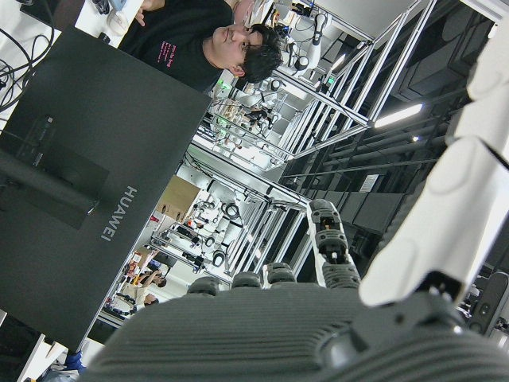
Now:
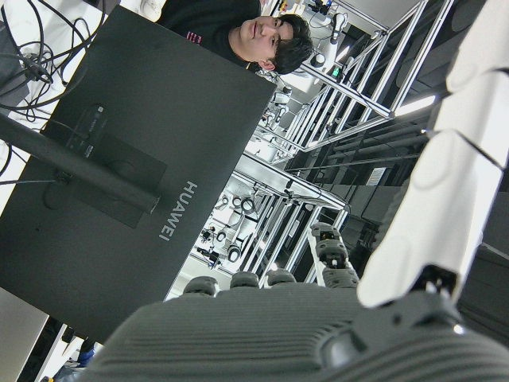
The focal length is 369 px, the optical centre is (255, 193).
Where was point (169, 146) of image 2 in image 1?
[112, 153]
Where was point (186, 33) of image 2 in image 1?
[161, 44]
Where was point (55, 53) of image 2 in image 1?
[14, 67]
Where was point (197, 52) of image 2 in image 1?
[139, 68]
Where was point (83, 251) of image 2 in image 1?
[32, 251]
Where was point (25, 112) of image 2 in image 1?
out of view
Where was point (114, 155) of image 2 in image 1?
[61, 162]
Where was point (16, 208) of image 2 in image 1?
out of view
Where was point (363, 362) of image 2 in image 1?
on the gripper
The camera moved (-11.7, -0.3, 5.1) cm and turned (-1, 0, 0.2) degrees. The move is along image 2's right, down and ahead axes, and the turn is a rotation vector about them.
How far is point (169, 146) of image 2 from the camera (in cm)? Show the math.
Match in image 1: (112, 153)
Lens distortion: small
With the camera's turn undone = (112, 153) rotated by (1, 0, -0.2) degrees = (112, 147)
Parallax in x = 112 − 169 = -57 px
Pixels from centre = 112 − 255 = -143 px
Depth = (focal length × move right − pixels from centre × move ahead) / parallax = (369 × (-11.7) − (-143) × 5.1) / (-57) = (-4317.3 − (-729.3)) / (-57) = -3588 / (-57) = 62.9 cm
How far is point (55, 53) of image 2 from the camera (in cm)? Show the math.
Match in image 1: (14, 67)
Lens distortion: small
With the camera's turn undone = (14, 67) rotated by (1, 0, -0.2) degrees = (12, 61)
Parallax in x = 12 − 55 = -43 px
Pixels from centre = 12 − 255 = -243 px
Depth = (focal length × move right − pixels from centre × move ahead) / parallax = (369 × (-11.7) − (-243) × 5.1) / (-43) = (-4317.3 − (-1239.3)) / (-43) = -3078 / (-43) = 71.6 cm
